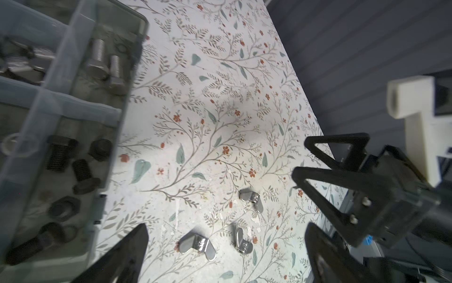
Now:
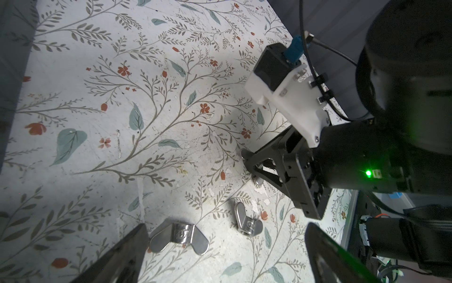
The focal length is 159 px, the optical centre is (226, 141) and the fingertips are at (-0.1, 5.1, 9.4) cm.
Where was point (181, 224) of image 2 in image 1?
[200, 236]
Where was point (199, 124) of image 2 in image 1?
[220, 163]
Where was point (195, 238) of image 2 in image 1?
[208, 248]
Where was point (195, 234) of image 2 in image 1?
[208, 245]
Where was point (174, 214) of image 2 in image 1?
[195, 228]
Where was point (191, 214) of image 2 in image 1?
[206, 230]
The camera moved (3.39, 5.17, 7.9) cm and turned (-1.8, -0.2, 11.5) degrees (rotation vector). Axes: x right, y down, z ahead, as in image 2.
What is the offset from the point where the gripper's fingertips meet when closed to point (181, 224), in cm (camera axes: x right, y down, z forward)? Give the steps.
Match in image 1: (200, 236)
Lens distortion: small
With the camera's turn undone = (200, 236) rotated by (1.8, 0.2, -11.5) degrees = (220, 232)
Shift in x = 220 - 181 = 39 px
Pixels from centre = 220 - 226 = -6 px
Depth = (focal length * move right - pixels from centre * move ahead) / shift = (159 * 3.39 - (-6) * 7.9) / 39 = (539.01 - (-47.4)) / 39 = 586.41 / 39 = 15.0 cm
Right of the camera: about -4.3 cm
Down from the camera: about 7.3 cm
From the fingertips = (right, down, depth) - fingertips = (-4.3, 7.3, 15.0) - (-0.1, 5.1, 9.4) = (-4.2, 2.2, 5.6) cm
Between the fingers? no
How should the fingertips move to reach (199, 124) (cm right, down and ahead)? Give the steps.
Match in image 1: (220, 163)
Lens distortion: small, but non-square pixels can throw off triangulation
Depth: about 21.9 cm
Right of the camera: about -3.8 cm
Down from the camera: about -2.2 cm
From the fingertips = (right, down, depth) - fingertips = (-3.8, -2.2, 21.9) - (-0.1, 5.1, 9.4) = (-3.7, -7.3, 12.5) cm
Between the fingers? no
